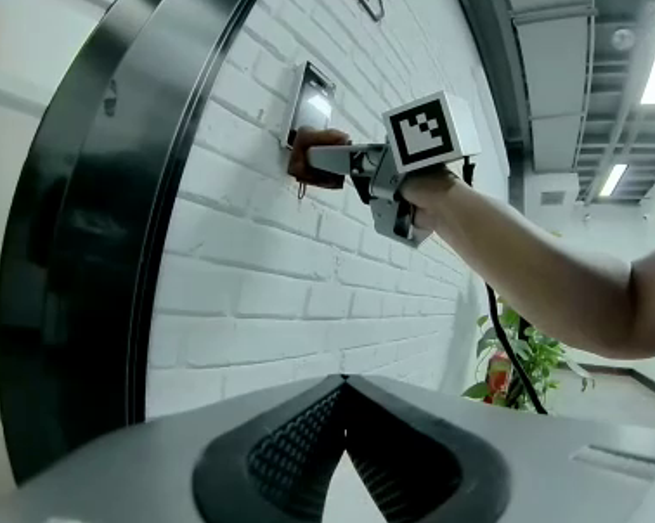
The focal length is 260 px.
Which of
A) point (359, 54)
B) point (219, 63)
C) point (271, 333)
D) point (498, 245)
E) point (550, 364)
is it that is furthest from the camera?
point (550, 364)

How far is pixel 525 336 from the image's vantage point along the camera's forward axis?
1141mm

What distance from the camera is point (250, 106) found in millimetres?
317

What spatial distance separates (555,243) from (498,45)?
2.959 metres

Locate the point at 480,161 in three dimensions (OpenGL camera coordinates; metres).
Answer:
(1.050, 0.687, -1.555)

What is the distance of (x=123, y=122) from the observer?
0.182 meters

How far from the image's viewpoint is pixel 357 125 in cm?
49.7

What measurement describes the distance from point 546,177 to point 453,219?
446.7cm

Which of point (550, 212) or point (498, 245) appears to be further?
point (550, 212)

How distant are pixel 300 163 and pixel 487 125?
92.09 inches

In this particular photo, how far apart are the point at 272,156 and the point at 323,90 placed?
14.8 cm

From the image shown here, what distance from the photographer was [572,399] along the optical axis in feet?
7.793

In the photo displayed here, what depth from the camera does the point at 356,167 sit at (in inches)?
11.21

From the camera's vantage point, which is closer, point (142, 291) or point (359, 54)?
point (142, 291)

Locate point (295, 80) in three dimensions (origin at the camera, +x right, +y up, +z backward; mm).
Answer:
(-53, 278, -352)

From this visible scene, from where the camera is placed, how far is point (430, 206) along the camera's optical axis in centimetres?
26.2

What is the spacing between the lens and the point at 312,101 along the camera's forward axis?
1.199 ft

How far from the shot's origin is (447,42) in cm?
101.1

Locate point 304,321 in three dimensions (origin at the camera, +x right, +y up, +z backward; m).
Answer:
(-0.039, -0.099, -0.428)

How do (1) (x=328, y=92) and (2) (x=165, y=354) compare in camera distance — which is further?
(1) (x=328, y=92)

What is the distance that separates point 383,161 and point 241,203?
186 mm

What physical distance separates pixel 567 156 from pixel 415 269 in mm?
3826

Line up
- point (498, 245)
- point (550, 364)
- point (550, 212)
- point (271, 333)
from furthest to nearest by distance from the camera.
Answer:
point (550, 212)
point (550, 364)
point (271, 333)
point (498, 245)
